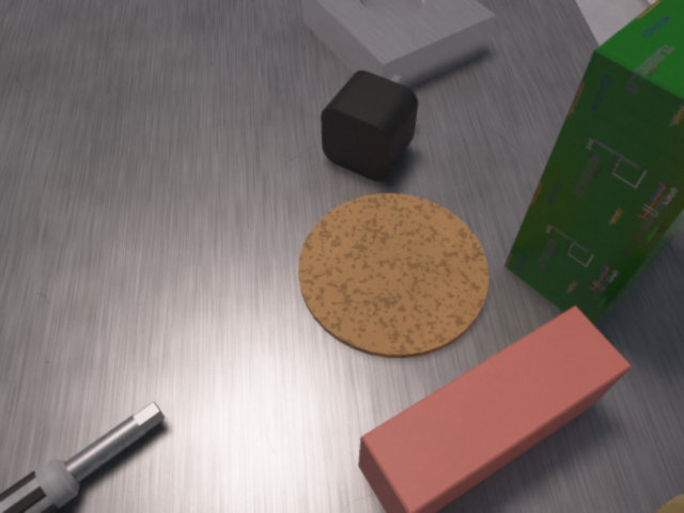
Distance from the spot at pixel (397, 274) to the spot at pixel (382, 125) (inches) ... 2.9
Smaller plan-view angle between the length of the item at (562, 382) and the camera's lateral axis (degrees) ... 31
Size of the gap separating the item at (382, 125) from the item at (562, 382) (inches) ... 4.7
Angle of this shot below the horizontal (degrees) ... 57
